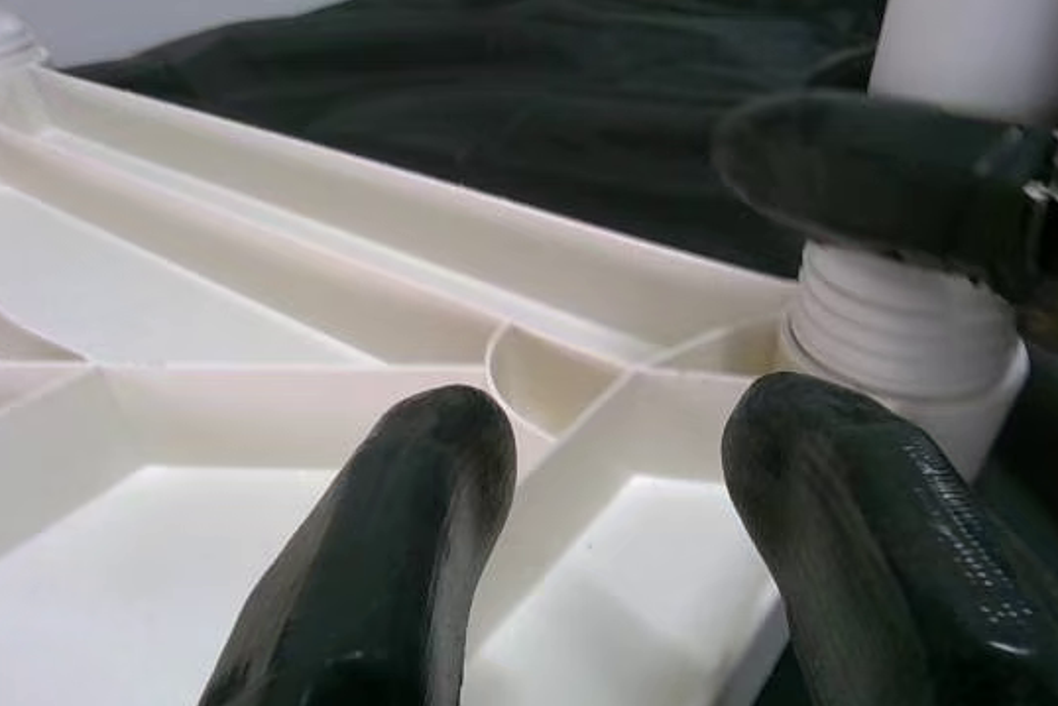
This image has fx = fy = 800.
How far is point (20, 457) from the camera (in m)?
0.174
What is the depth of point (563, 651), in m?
0.138
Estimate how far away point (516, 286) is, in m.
0.221
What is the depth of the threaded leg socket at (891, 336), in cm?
16.1
